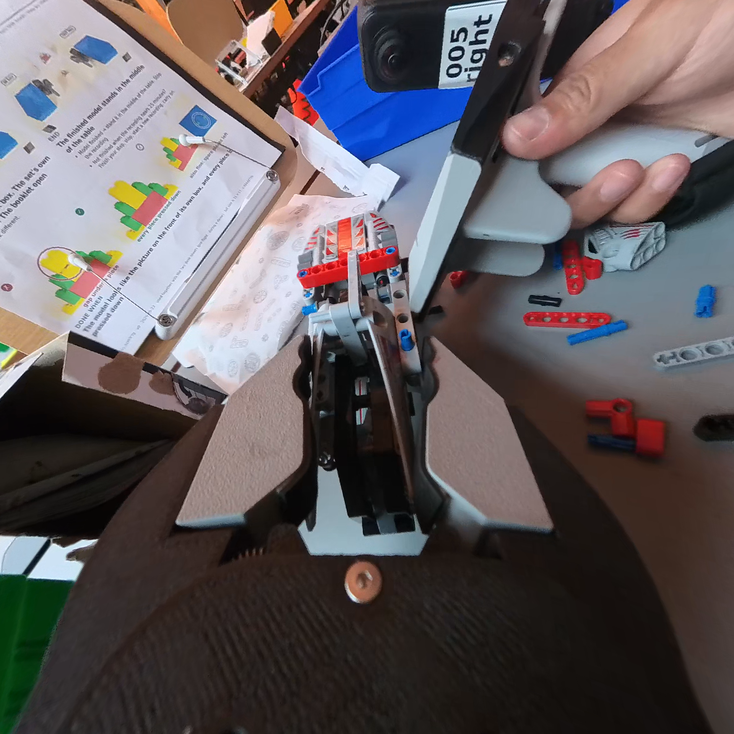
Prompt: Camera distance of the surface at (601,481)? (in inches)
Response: 5.0

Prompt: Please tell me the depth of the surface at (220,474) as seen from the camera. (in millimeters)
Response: 71

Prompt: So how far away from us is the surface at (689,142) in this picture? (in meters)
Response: 0.134

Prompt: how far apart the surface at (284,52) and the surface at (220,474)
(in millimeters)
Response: 2163

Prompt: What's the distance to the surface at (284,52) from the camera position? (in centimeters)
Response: 151.2

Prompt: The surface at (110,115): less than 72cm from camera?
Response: yep

